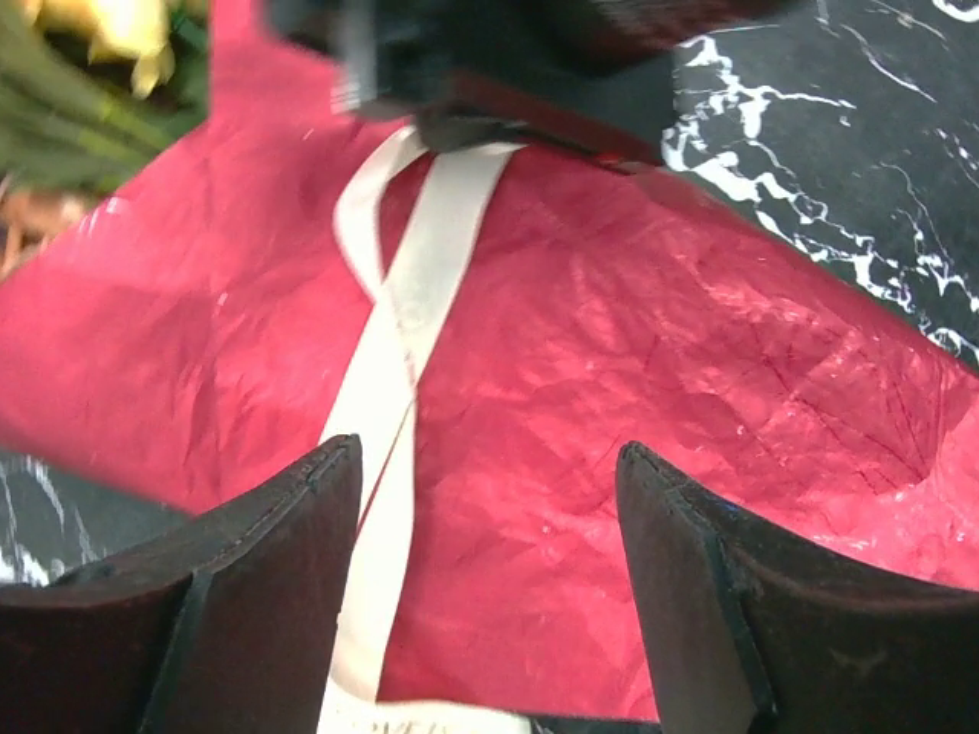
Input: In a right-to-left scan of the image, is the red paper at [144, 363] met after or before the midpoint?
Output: After.
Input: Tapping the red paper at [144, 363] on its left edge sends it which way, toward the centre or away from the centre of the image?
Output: Toward the centre.
